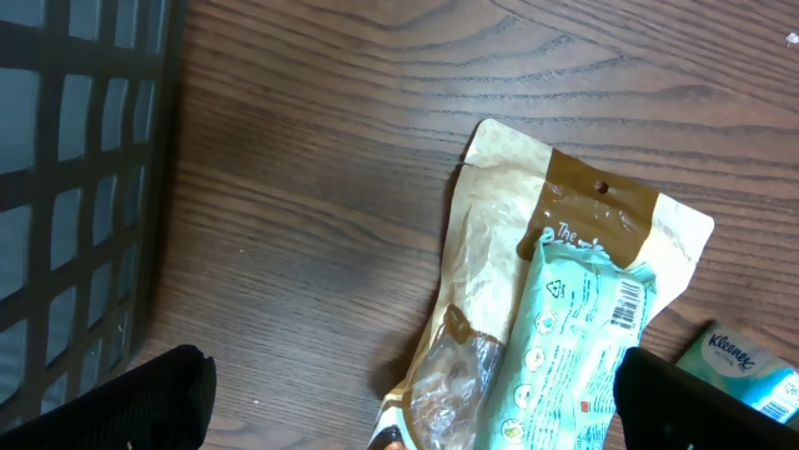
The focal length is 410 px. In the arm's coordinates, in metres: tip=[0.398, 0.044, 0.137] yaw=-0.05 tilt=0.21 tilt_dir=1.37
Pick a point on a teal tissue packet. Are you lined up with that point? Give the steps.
Teal tissue packet: at (587, 304)
Where the gripper would land: (392, 222)
Offset right in the image ≈ 0.099 m
Offset up in the image ≈ -0.032 m
Image right, in the arm's axes = (cos(yaw), sin(yaw)) = (cos(-0.05), sin(-0.05)) = (0.999, -0.050)
Image up, in the arm's axes = (-sin(yaw), cos(yaw)) = (0.050, 0.999)
Move = offset right × image right + offset up × image up = 0.099 × (0.999, -0.050) + (-0.032) × (0.050, 0.999) = (0.097, -0.037) m
New position = tip + move = (0.398, 0.044) + (0.097, -0.037) = (0.495, 0.007) m
Distance to move = √(0.097² + (-0.037)²) = 0.104 m
Lined up (within 0.02 m)? 0.104 ≥ 0.02, so no
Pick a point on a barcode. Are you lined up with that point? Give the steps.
Barcode: at (628, 305)
Where the gripper would land: (392, 222)
Offset right in the image ≈ 0.124 m
Offset up in the image ≈ -0.036 m
Image right, in the arm's axes = (cos(yaw), sin(yaw)) = (cos(-0.05), sin(-0.05)) = (0.999, -0.050)
Image up, in the arm's axes = (-sin(yaw), cos(yaw)) = (0.050, 0.999)
Move = offset right × image right + offset up × image up = 0.124 × (0.999, -0.050) + (-0.036) × (0.050, 0.999) = (0.122, -0.042) m
New position = tip + move = (0.398, 0.044) + (0.122, -0.042) = (0.520, 0.002) m
Distance to move = √(0.122² + (-0.042)²) = 0.129 m
Lined up (within 0.02 m)? 0.129 ≥ 0.02, so no
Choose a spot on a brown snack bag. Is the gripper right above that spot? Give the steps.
Brown snack bag: at (533, 195)
Where the gripper would land: (392, 222)
Offset right in the image ≈ 0.074 m
Offset up in the image ≈ 0.019 m
Image right, in the arm's axes = (cos(yaw), sin(yaw)) = (cos(-0.05), sin(-0.05)) = (0.999, -0.050)
Image up, in the arm's axes = (-sin(yaw), cos(yaw)) = (0.050, 0.999)
Move = offset right × image right + offset up × image up = 0.074 × (0.999, -0.050) + 0.019 × (0.050, 0.999) = (0.075, 0.015) m
New position = tip + move = (0.398, 0.044) + (0.075, 0.015) = (0.473, 0.059) m
Distance to move = √(0.075² + 0.015²) = 0.076 m
Lined up (within 0.02 m)? 0.076 ≥ 0.02, so no
